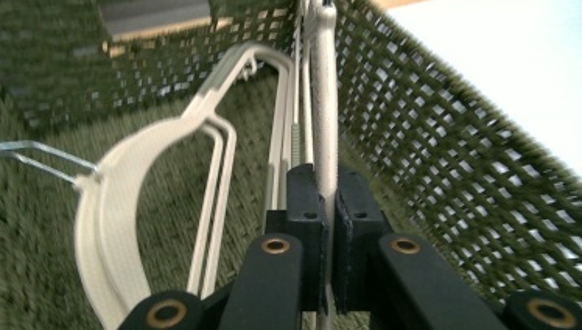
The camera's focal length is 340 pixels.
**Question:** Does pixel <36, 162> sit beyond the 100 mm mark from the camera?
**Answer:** yep

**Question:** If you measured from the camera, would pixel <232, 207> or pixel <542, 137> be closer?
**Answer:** pixel <232, 207>

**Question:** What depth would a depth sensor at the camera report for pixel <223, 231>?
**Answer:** 250 mm

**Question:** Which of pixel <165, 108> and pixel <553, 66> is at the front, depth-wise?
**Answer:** pixel <165, 108>

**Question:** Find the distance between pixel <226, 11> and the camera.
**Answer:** 288 mm

